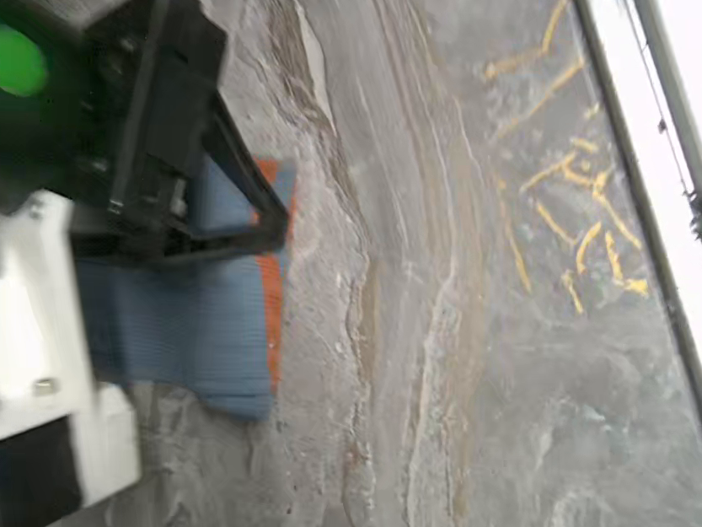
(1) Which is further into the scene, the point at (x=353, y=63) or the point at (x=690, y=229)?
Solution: That would be the point at (x=353, y=63).
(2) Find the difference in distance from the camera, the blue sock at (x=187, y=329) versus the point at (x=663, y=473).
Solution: Something like 1.3 inches.
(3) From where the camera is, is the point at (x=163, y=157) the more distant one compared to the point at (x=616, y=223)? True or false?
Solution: false
